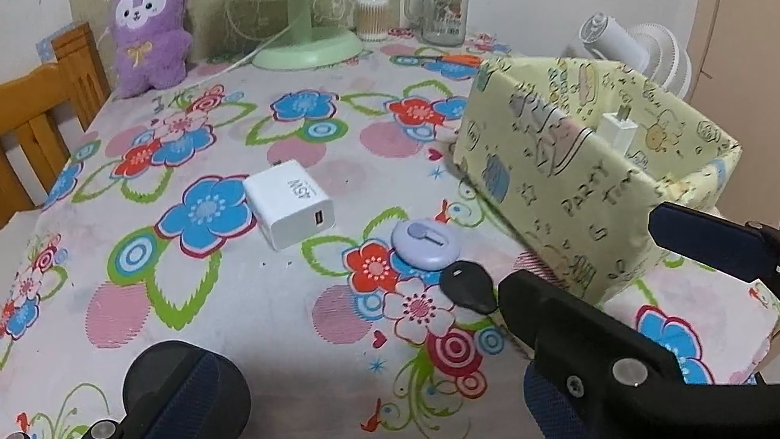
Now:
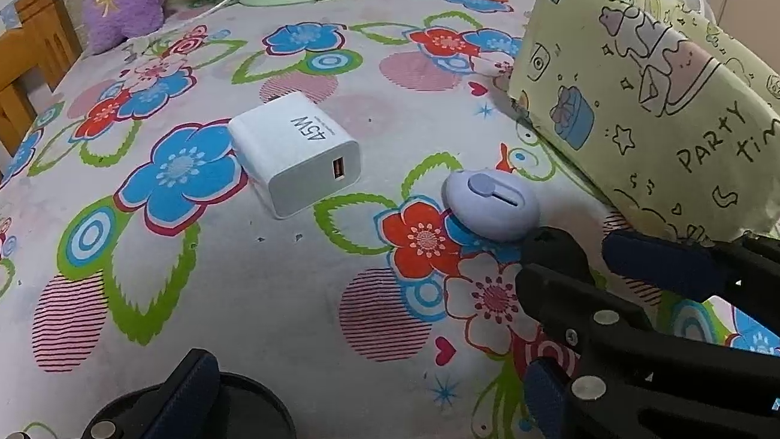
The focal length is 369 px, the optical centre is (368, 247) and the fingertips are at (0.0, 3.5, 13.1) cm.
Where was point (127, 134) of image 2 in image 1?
[162, 178]
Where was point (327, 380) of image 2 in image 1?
[300, 353]
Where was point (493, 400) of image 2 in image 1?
[410, 372]
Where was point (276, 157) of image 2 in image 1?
[276, 209]
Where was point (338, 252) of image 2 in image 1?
[315, 274]
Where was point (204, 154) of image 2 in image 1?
[224, 201]
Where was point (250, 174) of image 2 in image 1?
[258, 219]
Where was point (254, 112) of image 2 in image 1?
[262, 174]
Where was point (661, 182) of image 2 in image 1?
[554, 224]
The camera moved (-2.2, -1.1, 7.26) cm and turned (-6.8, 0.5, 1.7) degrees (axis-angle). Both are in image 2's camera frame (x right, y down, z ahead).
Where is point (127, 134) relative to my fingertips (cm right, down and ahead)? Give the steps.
Match in image 1: (162, 178)
Lens distortion: too large to triangulate
Depth by eye ≈ 21.6 cm
Right of the camera ≈ -17.4 cm
Down from the camera ≈ -8.2 cm
Offset = (right, down, depth) − fingertips = (-17.4, -8.2, 21.6) − (0.0, 3.5, 13.1) = (-17.4, -11.7, 8.5) cm
Between the fingers? no
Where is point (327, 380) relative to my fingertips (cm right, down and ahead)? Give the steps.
Match in image 1: (300, 353)
Lens distortion: small
Without the rotation = (300, 353) rotated by (6.8, -0.5, -1.7) degrees = (301, 309)
Parallax in y = 309 − 380 = -71 px
Pixels from centre = 309 − 247 = 62 px
Depth = (focal length × move down − pixels from centre × move ahead) / parallax = (369 × (-1.1) − 62 × 7.26) / (-71) = (-405.9 − 450.12) / (-71) = -856.02 / (-71) = 12.1 cm
Right of the camera ≈ -1.4 cm
Down from the camera ≈ 4.6 cm
Offset = (right, down, depth) − fingertips = (-1.4, 4.6, 12.1) − (0.0, 3.5, 13.1) = (-1.4, 1.1, -1.0) cm
Between the fingers? yes
